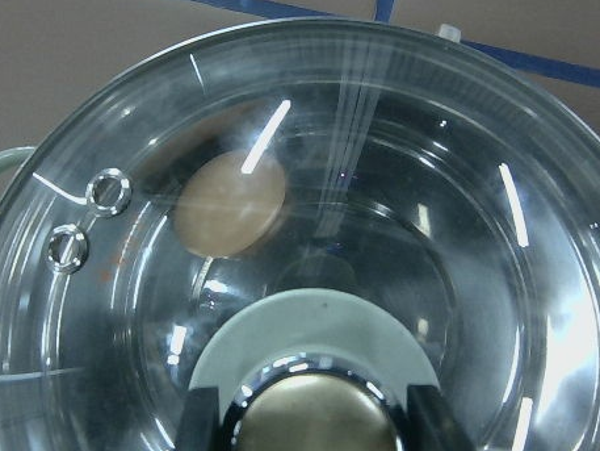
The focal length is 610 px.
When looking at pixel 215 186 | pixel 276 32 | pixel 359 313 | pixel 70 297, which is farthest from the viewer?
pixel 215 186

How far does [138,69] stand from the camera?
206 mm

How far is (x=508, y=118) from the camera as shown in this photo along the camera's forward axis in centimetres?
21.3

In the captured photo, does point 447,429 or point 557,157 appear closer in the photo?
point 447,429

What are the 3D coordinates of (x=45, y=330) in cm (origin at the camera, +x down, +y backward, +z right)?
(3.9, -22.2, -9.4)

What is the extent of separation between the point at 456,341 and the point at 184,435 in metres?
0.172

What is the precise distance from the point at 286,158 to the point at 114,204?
0.072m

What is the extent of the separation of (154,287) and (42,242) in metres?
0.055

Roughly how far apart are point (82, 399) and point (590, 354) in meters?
0.186

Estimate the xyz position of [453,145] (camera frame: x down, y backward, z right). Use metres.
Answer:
(-0.030, -0.232, 0.058)

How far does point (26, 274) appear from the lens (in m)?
0.214

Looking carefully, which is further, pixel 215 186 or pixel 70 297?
pixel 215 186

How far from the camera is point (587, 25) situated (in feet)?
1.110

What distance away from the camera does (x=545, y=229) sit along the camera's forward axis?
22.8 cm

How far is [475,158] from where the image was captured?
231mm

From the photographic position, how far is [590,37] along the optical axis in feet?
1.110

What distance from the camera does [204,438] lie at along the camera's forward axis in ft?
0.430

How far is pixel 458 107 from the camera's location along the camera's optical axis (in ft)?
0.716

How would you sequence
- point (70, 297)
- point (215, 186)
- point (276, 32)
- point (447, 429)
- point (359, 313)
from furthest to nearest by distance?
point (215, 186), point (70, 297), point (276, 32), point (359, 313), point (447, 429)

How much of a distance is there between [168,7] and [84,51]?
57 mm

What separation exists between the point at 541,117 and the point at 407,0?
163mm

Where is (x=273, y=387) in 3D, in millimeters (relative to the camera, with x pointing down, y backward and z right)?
(38, -144, -6)
